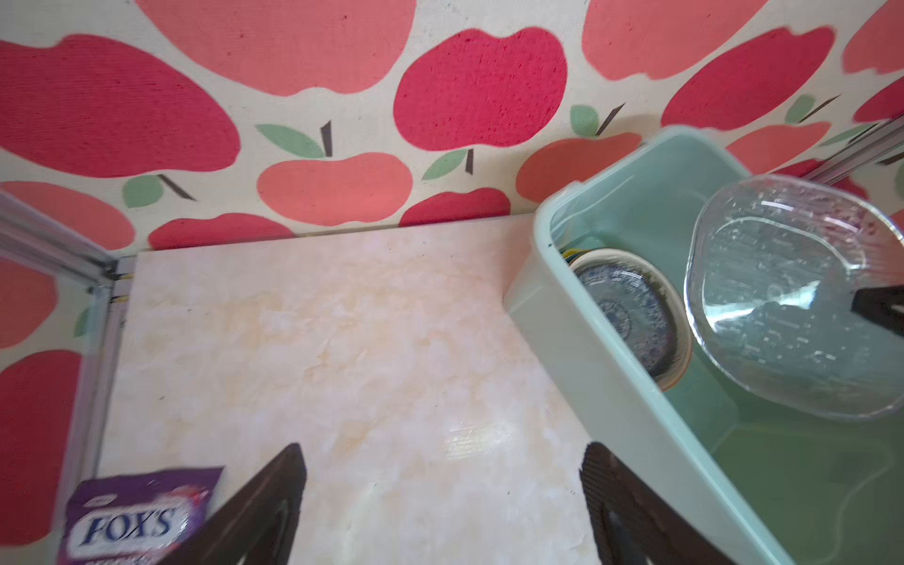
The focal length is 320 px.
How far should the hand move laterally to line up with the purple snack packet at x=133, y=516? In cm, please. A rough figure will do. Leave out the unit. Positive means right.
-30
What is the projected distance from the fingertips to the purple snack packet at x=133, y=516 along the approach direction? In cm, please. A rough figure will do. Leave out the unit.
12
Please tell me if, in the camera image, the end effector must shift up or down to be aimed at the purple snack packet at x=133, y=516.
down
